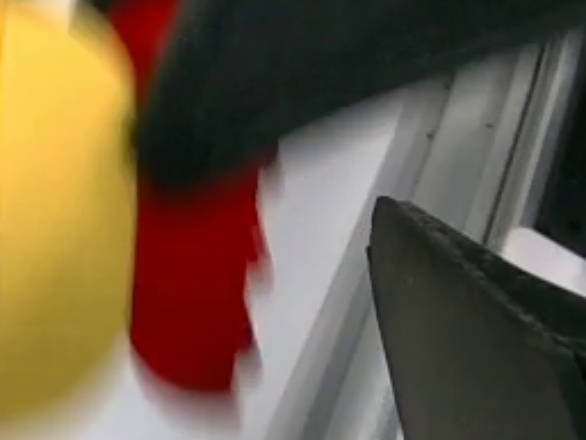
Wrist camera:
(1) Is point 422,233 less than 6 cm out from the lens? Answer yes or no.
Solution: no
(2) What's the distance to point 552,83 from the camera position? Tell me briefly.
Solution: It's about 48.5 cm away.
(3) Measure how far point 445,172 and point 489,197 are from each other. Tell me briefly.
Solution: Just about 2.4 cm.
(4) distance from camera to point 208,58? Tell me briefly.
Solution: 11.2 cm, roughly.
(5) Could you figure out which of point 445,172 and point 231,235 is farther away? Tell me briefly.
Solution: Looks like point 445,172.
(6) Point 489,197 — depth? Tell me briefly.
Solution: Approximately 46.0 cm.
